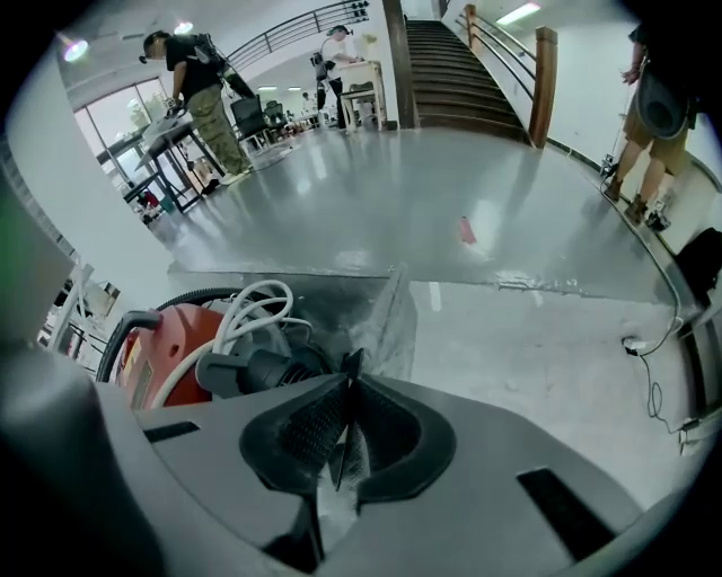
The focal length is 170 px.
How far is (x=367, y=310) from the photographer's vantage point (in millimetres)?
263

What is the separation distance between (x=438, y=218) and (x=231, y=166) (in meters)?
1.824

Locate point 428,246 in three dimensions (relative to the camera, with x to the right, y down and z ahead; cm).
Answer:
(13.4, -8.5, 31.0)

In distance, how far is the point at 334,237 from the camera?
0.372 meters

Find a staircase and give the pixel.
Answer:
(474, 67)

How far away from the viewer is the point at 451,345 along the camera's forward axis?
20.6cm

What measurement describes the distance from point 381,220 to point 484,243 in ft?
0.747

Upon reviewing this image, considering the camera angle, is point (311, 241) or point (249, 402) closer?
point (249, 402)

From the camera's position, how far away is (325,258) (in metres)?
0.337

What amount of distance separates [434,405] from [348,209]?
0.463 meters

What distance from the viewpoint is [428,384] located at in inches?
7.31

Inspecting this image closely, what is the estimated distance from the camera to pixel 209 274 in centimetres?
39.8

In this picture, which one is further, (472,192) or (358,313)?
(472,192)

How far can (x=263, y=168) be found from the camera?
3.643 ft

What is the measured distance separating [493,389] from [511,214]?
0.428 m

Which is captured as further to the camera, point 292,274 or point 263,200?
point 263,200

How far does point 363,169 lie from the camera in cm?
61.2

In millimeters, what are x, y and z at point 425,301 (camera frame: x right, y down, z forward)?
(101, 17, 247)
